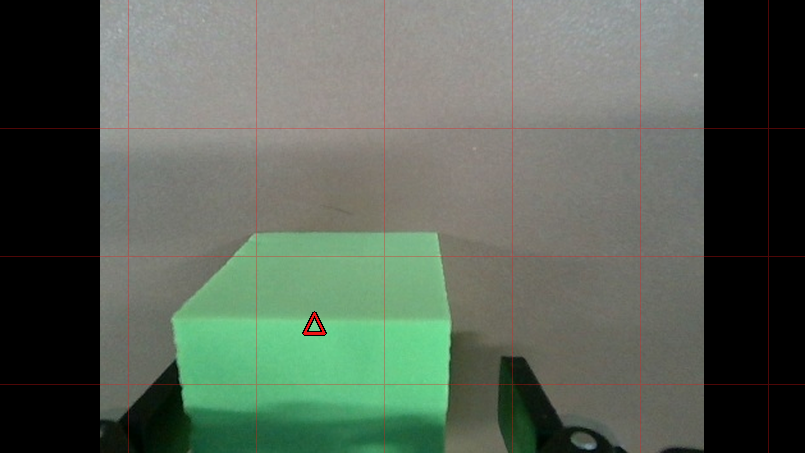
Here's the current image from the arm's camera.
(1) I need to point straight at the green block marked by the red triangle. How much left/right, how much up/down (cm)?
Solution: 0.4cm left, then 4.1cm up.
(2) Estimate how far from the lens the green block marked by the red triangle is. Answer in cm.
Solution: 10.1cm.
